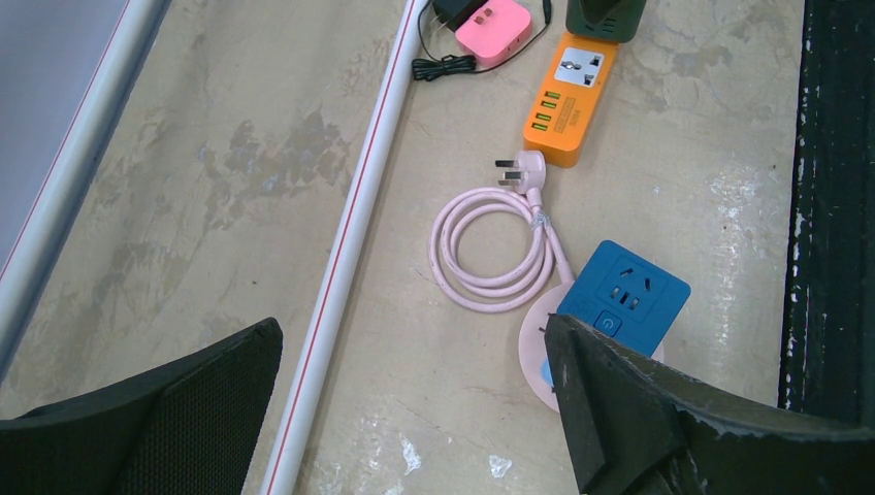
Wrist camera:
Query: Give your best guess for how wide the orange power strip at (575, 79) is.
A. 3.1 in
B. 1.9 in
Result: B
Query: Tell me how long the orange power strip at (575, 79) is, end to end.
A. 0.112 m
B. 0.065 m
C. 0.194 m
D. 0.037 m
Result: A
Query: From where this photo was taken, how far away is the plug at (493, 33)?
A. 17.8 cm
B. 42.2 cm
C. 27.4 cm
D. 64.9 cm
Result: B
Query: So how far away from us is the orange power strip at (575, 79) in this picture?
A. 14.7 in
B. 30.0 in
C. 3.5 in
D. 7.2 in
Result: A
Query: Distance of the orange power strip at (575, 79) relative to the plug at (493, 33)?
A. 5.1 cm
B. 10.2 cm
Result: B
